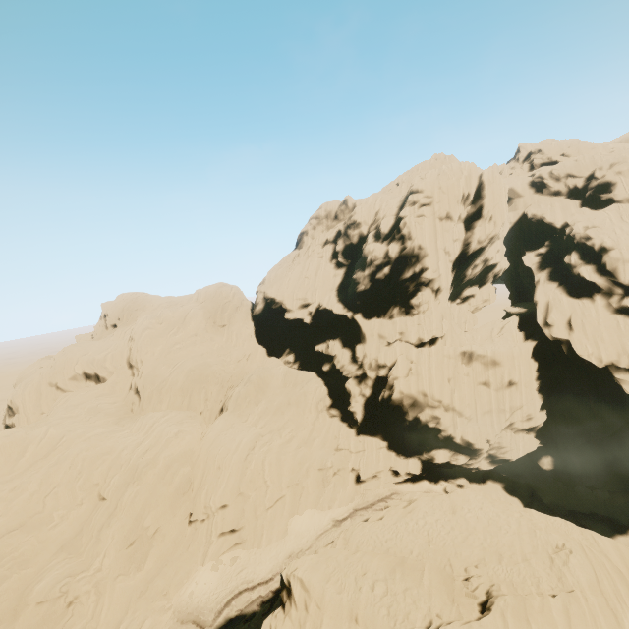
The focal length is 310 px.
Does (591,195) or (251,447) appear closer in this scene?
(251,447)

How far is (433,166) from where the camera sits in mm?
59344

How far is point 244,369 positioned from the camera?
53.3 meters

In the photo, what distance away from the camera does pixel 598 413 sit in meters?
34.3

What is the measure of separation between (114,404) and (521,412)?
172ft

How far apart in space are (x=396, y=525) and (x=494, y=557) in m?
7.19

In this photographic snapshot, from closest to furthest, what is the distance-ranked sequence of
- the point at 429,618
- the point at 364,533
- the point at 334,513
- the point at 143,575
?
the point at 429,618 < the point at 364,533 < the point at 143,575 < the point at 334,513

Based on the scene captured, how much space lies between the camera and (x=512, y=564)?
19969mm

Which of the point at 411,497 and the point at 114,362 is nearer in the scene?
the point at 411,497

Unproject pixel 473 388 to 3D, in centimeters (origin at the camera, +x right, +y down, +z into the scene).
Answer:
(1934, 904, 3831)

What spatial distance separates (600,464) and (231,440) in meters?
40.4

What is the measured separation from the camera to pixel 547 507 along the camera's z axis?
3634 centimetres

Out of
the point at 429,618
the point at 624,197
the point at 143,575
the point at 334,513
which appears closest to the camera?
the point at 429,618

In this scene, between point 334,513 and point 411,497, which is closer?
point 411,497

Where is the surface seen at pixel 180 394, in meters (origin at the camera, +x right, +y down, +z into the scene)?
(-18.25, 10.90, 42.78)

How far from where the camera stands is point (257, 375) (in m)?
45.1

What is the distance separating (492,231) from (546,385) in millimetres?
19862

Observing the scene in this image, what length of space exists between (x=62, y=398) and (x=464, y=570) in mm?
51358

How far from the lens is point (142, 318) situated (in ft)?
165

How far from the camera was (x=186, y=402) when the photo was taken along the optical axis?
140 feet

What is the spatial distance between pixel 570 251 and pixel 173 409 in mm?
57984

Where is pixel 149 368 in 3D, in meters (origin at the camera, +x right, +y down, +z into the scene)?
(-23.52, 7.65, 44.94)

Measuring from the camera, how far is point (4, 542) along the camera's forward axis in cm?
2591
